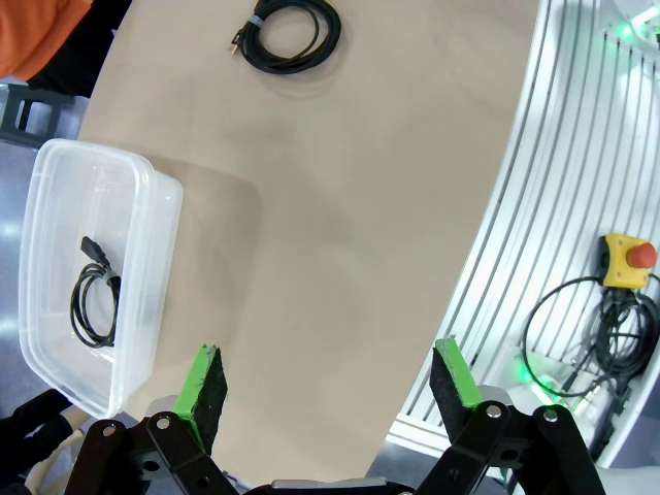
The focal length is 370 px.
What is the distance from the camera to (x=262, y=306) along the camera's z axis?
0.450 metres

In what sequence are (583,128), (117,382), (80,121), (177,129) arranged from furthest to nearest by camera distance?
(80,121) > (583,128) > (177,129) > (117,382)

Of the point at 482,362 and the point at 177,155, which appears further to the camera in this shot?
the point at 482,362

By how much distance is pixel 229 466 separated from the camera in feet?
1.594

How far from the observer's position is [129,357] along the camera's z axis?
39.1 cm

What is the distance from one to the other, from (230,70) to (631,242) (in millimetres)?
628

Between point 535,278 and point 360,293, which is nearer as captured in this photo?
point 360,293

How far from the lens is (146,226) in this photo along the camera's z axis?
0.365 metres

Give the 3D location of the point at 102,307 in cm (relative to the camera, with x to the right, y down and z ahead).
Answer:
(-34.1, 7.9, 48.8)

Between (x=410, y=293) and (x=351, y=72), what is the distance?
0.876ft

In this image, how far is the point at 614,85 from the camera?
46.2 cm

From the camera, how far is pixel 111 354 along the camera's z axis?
19.06 inches

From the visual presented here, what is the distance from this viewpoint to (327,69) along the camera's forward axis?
410mm

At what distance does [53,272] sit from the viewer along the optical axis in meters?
0.442

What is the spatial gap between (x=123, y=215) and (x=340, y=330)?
0.334m

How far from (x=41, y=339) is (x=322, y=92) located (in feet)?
1.729

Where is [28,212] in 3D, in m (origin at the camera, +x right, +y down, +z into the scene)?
(-0.403, -0.057, 0.384)

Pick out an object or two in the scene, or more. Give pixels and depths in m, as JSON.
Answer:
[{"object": "thin coil", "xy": [96, 303], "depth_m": 0.489}]
